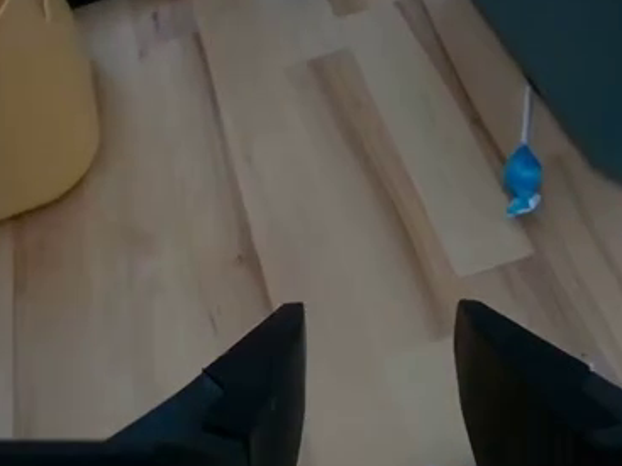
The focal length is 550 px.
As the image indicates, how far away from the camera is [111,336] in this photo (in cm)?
28.6

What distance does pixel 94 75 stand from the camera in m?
0.385

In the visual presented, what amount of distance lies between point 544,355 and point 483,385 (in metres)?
0.011

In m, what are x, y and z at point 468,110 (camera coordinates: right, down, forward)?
(0.093, -0.072, 0.322)

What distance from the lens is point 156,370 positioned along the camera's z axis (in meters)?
0.273

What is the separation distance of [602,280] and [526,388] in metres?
0.222

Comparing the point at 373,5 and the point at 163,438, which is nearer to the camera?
the point at 163,438

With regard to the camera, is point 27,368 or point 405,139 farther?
point 405,139

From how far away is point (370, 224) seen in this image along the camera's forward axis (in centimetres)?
29.5

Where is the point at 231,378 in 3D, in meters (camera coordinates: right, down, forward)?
(-0.011, 0.019, 0.073)

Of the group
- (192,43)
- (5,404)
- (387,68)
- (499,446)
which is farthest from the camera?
(192,43)

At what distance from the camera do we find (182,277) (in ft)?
0.974

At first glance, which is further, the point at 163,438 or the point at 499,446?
the point at 499,446

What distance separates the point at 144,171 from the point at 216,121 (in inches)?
2.14

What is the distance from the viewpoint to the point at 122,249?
1.020ft

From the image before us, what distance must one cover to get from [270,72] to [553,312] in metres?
0.226

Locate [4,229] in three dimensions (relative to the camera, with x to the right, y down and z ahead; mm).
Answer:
(-184, -2, 330)

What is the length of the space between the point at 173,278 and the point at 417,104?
175mm

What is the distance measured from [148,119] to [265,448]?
32.0 cm

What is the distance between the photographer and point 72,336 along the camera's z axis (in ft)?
0.951

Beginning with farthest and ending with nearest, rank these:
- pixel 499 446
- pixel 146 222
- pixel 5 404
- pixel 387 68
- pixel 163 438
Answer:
1. pixel 387 68
2. pixel 146 222
3. pixel 5 404
4. pixel 499 446
5. pixel 163 438

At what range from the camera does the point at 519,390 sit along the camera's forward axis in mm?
73

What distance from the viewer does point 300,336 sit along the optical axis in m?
0.092
